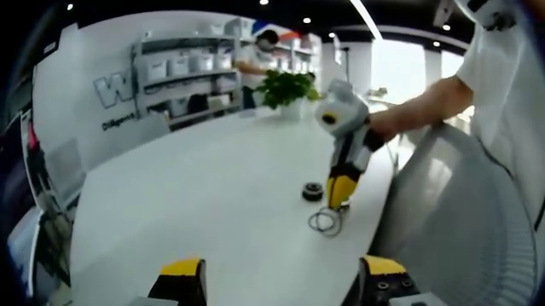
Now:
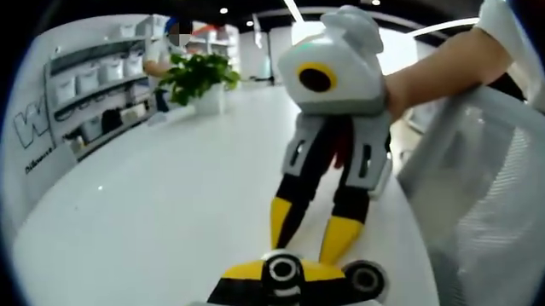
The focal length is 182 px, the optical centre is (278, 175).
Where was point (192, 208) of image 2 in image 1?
[280, 167]
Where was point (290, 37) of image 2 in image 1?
[370, 52]
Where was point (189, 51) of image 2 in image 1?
[274, 55]
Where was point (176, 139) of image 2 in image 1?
[267, 132]
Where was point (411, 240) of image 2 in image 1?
[377, 201]
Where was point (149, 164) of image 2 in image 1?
[250, 144]
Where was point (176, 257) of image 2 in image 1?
[270, 182]
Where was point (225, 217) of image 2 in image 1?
[296, 173]
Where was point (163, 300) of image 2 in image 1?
[260, 193]
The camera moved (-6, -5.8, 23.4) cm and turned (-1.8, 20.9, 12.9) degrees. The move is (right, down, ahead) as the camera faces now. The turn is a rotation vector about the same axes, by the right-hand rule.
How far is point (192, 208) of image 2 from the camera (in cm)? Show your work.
Match in image 1: (280, 167)
Lens distortion: too large to triangulate
Depth by eye: about 20.9 cm
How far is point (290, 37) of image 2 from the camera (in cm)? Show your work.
Match in image 1: (370, 52)
Lens distortion: too large to triangulate
Depth by eye: about 397.5 cm
